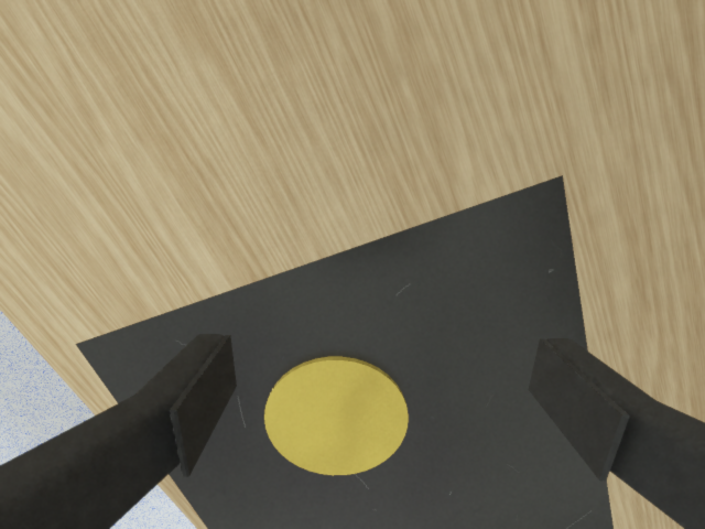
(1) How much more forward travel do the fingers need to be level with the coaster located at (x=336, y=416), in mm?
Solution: 96 millimetres
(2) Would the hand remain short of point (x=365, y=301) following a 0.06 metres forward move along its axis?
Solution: Yes
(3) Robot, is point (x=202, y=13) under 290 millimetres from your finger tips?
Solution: Yes
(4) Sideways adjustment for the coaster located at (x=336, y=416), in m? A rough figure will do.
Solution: Left by 0.02 metres
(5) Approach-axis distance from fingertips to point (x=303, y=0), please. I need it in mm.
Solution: 102 millimetres
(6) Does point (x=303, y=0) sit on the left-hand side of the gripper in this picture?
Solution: Yes
